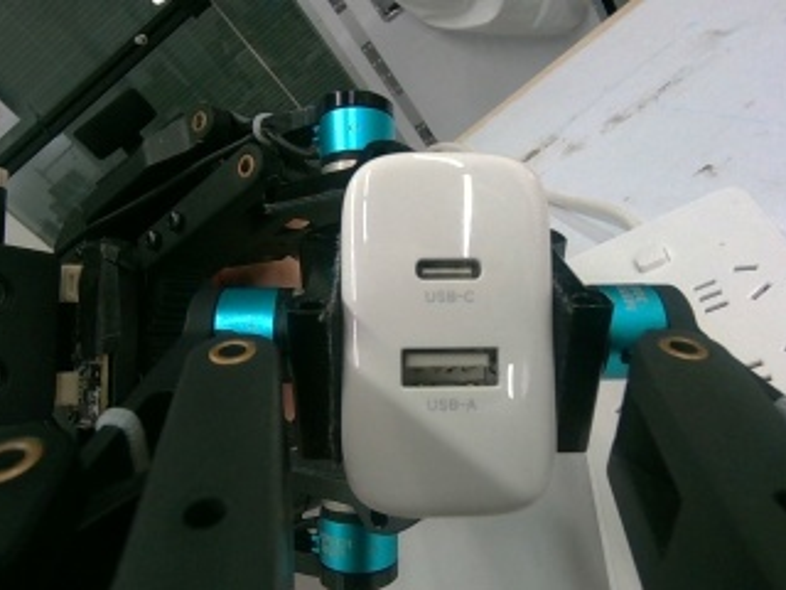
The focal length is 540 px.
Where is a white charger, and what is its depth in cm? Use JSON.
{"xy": [445, 264], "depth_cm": 8.5}
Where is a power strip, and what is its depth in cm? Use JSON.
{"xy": [713, 251], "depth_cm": 20.7}
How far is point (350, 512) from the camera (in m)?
0.100
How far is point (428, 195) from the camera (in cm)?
8.5
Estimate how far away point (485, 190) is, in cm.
8.6
